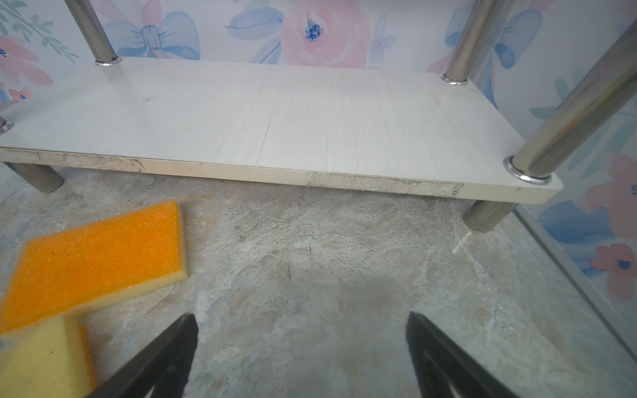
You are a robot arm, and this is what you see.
(1) To point my fingers straight at the bright yellow sponge at [45, 364], up or down in my image?
Solution: down
(2) Would you say the metal post at [556, 134] is left or right of the gripper?
Solution: right
(3) Tell me whether the jaws would still fall short of the bright yellow sponge at [45, 364] once pushed 33mm along their axis. True or false?
Solution: False
(4) Can you tell me the distance from the gripper's fingers to the orange sponge at [83, 268] in millimeters? Leave out the unit.
Solution: 182
(5) Work out how far the metal post at [556, 134] is from the camera's viewpoint. In millimeters, please. Leave out the unit.
Solution: 153
(6) is the gripper right of the bright yellow sponge at [45, 364]
True or false?
Solution: True
